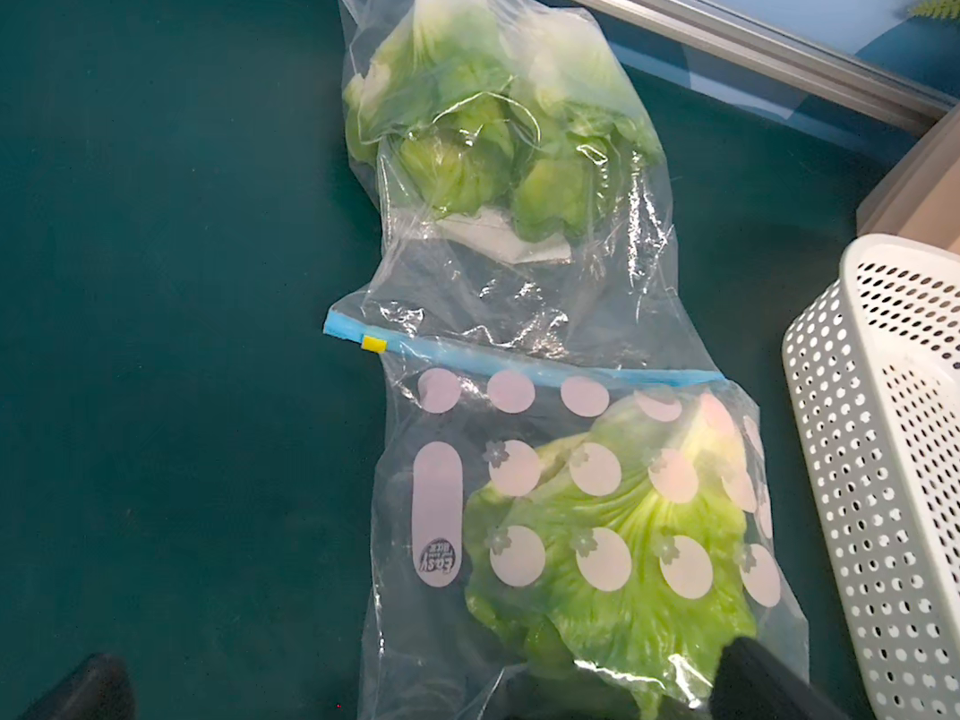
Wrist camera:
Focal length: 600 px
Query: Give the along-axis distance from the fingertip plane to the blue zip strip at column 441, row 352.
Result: 0.229 m
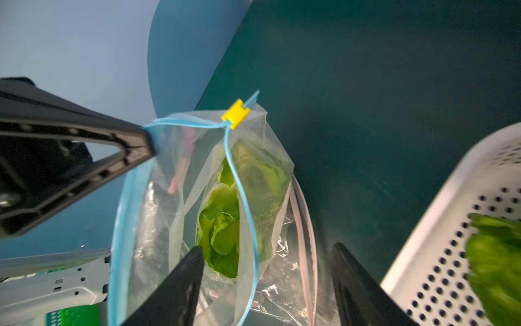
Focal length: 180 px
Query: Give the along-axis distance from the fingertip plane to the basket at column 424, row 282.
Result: 0.074 m
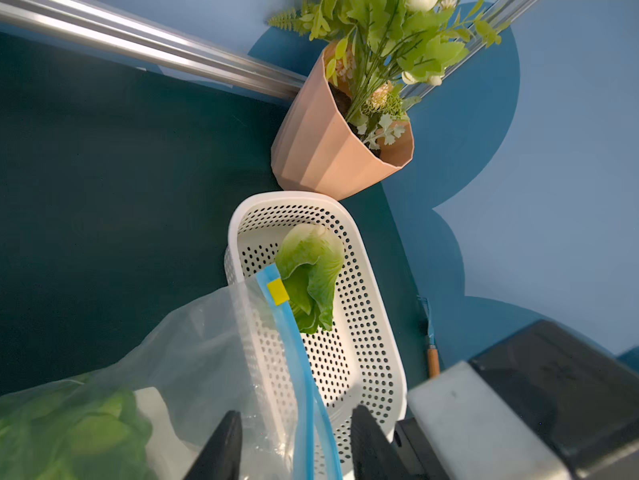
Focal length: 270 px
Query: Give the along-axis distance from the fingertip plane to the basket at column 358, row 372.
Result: 0.271 m
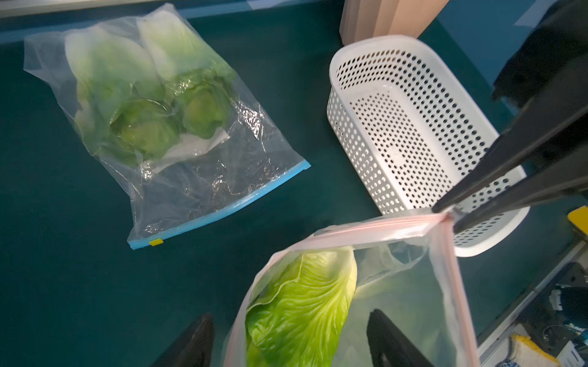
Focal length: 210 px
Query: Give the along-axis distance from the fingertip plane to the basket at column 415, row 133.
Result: 0.368 m
